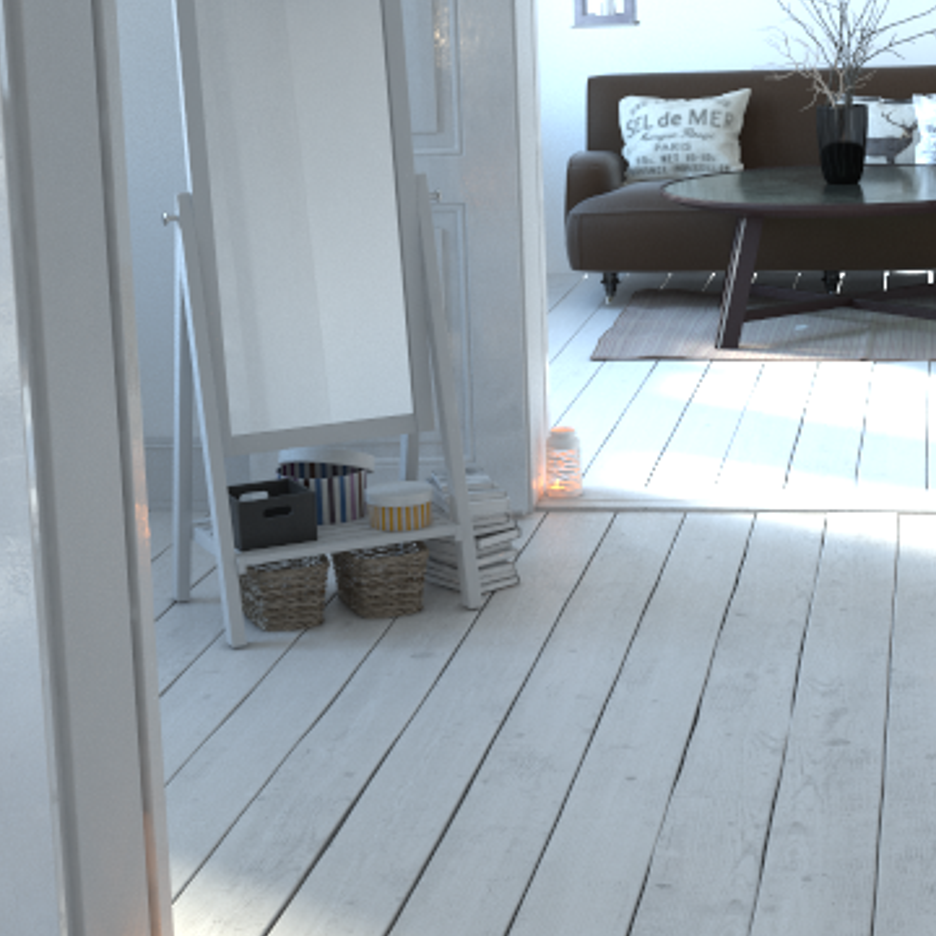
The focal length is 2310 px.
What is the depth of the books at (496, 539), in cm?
499.0
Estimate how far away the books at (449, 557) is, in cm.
500.0
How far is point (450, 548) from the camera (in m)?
4.992
